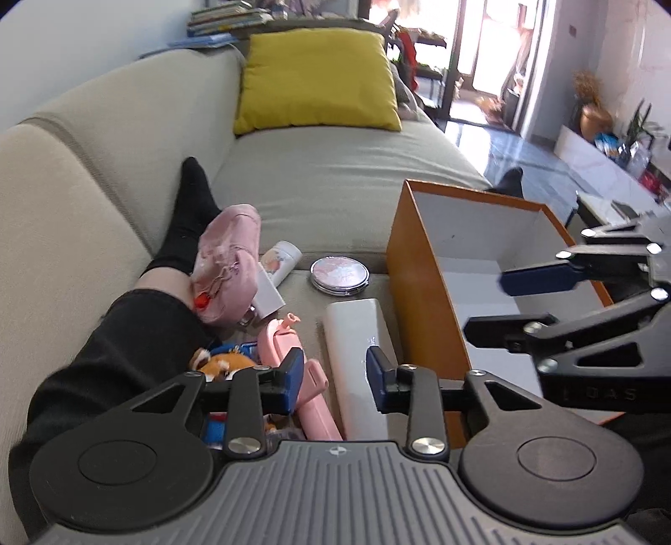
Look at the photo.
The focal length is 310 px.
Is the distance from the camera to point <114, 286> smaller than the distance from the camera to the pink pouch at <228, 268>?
no
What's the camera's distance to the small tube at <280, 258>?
37.6 cm
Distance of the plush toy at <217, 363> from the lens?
21.8 cm
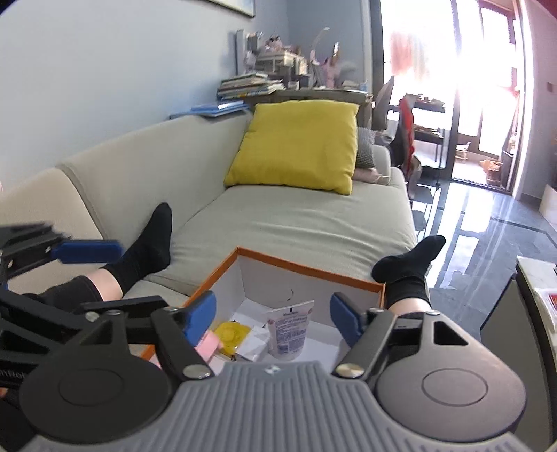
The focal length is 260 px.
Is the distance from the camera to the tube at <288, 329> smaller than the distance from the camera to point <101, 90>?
yes
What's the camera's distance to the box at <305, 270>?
33.6 cm
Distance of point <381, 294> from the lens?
30.2 cm
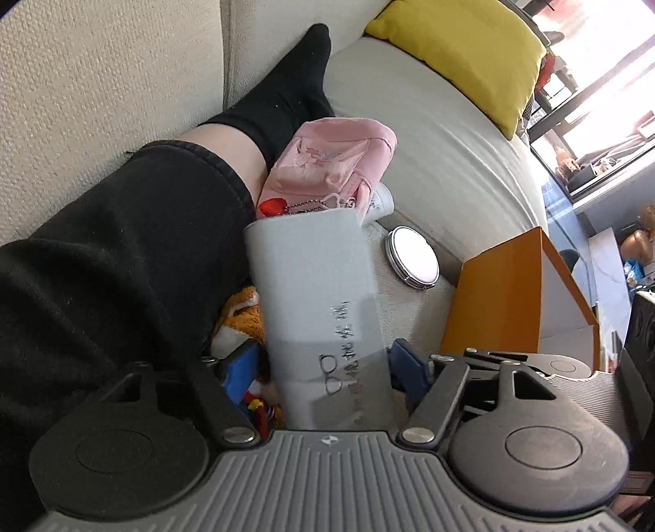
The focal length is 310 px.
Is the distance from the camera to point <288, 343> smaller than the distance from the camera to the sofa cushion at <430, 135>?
yes
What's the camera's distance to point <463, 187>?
37.7 cm
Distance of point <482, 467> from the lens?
4.5 cm
